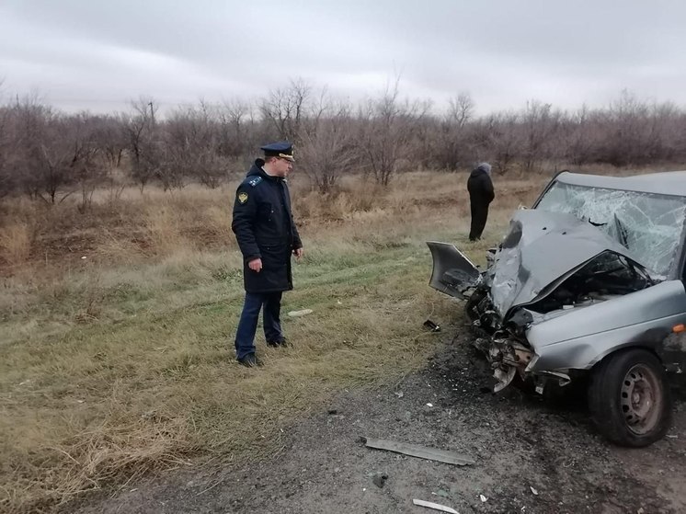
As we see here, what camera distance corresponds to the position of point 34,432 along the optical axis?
3244 millimetres

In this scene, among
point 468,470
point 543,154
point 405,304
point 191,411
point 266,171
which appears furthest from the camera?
point 543,154

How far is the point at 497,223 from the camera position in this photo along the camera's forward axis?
12797mm

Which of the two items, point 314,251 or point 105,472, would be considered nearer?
point 105,472

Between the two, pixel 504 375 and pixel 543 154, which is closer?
pixel 504 375

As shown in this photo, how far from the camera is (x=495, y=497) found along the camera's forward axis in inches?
107

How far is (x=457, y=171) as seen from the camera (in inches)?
1401

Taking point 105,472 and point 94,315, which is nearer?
point 105,472

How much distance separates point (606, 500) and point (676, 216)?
225 centimetres

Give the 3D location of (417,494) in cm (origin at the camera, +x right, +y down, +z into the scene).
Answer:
(43, 137, 274)

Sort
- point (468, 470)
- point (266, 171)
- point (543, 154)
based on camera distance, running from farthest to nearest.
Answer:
point (543, 154), point (266, 171), point (468, 470)

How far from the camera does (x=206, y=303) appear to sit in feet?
22.0

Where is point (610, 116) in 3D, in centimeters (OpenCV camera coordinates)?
(2815, -1483, 5016)

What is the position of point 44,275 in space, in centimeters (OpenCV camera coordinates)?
(-508, 31, 810)

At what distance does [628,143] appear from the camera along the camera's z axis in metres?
38.9

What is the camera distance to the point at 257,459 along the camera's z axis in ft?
10.1

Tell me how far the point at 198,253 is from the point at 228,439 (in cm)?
665

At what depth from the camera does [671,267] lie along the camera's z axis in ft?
11.3

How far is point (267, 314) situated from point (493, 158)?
34640 mm

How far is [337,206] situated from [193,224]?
4.79m

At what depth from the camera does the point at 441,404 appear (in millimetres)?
3736

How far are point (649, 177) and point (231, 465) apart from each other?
4212 mm

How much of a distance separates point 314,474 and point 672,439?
242 centimetres
